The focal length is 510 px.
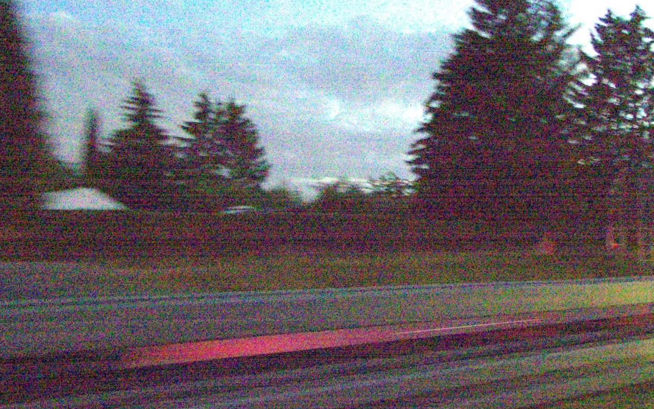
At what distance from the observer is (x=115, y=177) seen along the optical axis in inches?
1274

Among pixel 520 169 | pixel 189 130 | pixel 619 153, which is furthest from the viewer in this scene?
pixel 189 130

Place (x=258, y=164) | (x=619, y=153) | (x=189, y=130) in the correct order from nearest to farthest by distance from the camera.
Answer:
(x=619, y=153) < (x=189, y=130) < (x=258, y=164)

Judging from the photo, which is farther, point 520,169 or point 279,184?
point 279,184

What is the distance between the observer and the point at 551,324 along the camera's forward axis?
183 inches

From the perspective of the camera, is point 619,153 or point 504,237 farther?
point 619,153

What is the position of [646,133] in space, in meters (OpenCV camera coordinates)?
(25.41, -5.38, 41.01)

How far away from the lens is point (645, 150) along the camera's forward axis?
3623cm

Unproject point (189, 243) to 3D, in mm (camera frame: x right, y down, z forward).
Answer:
(-5694, 1584, 21397)

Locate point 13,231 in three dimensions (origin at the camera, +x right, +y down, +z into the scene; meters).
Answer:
(-10.99, 0.92, 18.17)

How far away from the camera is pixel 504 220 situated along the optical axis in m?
31.9

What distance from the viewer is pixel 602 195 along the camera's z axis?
40.9m

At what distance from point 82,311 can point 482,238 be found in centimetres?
2863

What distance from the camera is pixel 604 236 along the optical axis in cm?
3705

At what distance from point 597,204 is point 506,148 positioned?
1287 cm

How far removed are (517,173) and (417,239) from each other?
8781 millimetres

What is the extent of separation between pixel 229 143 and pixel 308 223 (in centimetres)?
3159

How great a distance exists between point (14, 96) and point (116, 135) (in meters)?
16.6

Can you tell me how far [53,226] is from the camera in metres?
18.8

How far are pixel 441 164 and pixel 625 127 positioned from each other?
15669mm

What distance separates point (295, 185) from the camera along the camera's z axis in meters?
43.4

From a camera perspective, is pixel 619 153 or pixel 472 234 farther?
pixel 619 153

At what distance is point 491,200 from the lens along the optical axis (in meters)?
31.1
